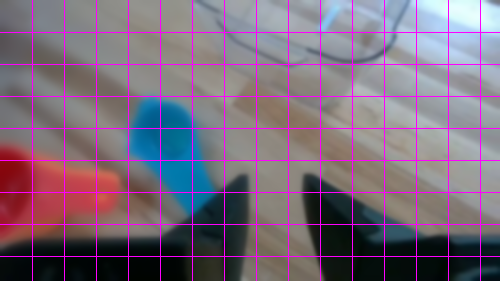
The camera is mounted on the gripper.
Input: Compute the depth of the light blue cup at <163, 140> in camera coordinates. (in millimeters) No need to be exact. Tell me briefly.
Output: About 259 mm.
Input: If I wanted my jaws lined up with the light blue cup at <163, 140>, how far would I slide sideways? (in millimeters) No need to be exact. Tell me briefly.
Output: That's 104 mm to the left.
